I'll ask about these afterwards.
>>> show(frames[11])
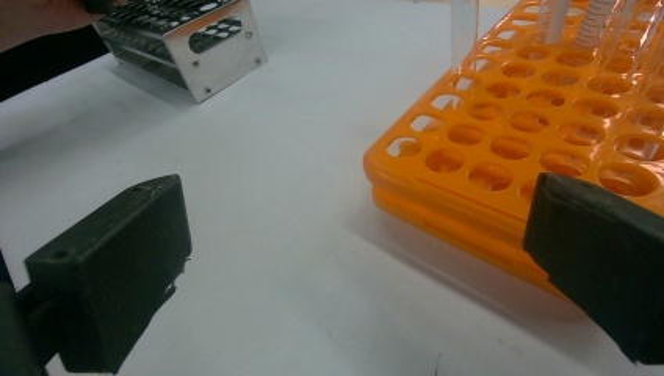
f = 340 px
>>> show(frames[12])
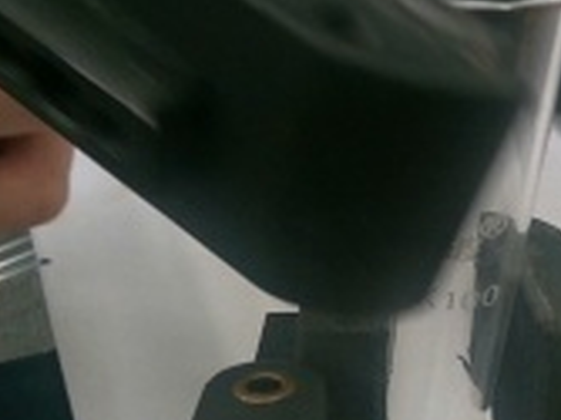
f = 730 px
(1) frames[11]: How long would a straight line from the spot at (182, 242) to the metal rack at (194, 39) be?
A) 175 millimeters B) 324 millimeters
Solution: B
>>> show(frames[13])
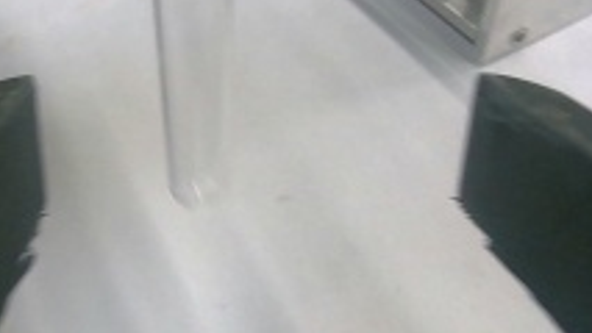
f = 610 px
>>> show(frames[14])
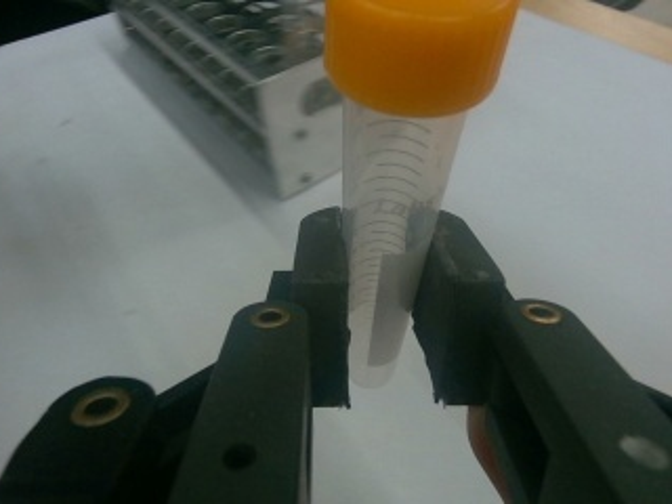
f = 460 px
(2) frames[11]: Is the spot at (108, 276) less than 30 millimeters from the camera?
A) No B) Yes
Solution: A
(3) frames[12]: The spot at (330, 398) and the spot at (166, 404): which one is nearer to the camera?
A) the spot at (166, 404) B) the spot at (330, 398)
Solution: B
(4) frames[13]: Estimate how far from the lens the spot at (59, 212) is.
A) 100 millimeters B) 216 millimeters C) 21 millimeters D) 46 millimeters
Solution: B
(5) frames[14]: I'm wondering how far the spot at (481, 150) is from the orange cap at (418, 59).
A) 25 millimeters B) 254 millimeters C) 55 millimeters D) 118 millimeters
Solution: B
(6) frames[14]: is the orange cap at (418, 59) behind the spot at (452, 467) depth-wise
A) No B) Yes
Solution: A
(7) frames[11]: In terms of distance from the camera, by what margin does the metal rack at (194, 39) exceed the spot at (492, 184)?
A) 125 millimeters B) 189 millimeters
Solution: B
